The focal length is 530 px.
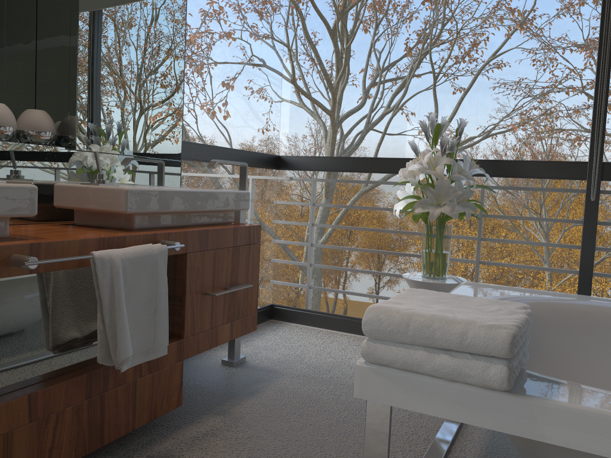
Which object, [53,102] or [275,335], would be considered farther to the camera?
[275,335]

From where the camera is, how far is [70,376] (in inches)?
60.3

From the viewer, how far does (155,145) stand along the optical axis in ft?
7.85

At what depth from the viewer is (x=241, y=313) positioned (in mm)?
2283

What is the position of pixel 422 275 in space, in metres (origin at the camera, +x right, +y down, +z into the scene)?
(0.57, 0.25, 2.58)

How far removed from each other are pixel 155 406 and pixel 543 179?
32.1 metres

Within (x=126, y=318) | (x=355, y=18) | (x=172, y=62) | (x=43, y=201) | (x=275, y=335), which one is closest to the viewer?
(x=126, y=318)

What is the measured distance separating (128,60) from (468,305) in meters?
1.71

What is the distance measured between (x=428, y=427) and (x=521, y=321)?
1077 millimetres

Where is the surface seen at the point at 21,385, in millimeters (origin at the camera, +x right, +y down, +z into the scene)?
(-764, 436, 1424)

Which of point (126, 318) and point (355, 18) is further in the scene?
point (355, 18)

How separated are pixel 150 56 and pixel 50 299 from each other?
1241 mm

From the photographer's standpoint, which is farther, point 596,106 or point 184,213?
point 596,106

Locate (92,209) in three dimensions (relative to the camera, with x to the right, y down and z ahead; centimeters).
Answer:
(-72, -5, 179)

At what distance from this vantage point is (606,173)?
2607mm

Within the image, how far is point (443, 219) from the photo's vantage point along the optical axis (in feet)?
8.38

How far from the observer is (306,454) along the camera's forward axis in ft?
5.77

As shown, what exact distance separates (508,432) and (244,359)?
178 centimetres

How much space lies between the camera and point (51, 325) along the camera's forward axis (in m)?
1.49

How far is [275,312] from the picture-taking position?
3.49 metres

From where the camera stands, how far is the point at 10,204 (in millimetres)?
1368

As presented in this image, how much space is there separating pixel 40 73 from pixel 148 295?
1.07 metres

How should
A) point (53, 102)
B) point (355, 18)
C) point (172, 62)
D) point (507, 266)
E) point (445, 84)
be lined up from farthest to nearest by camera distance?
1. point (355, 18)
2. point (507, 266)
3. point (445, 84)
4. point (172, 62)
5. point (53, 102)
